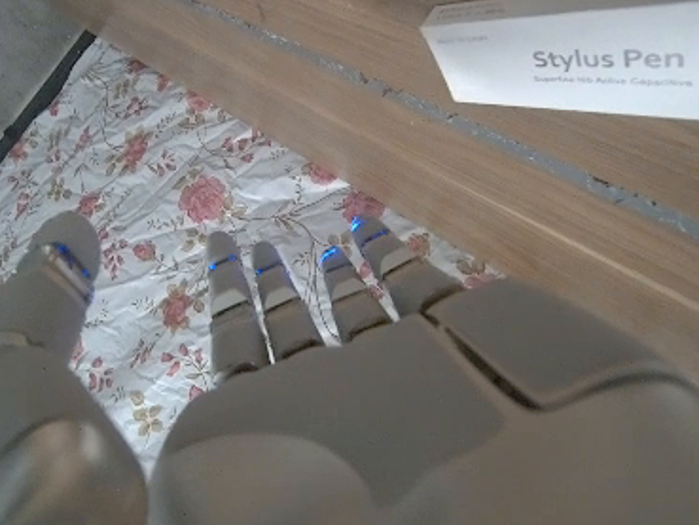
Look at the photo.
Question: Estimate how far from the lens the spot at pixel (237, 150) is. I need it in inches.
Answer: 27.4 in

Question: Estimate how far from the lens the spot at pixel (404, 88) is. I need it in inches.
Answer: 13.9 in

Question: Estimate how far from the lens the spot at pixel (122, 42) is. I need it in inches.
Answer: 29.6 in

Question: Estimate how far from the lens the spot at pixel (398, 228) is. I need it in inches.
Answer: 24.2 in

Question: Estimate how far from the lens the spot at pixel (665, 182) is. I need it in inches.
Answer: 11.2 in

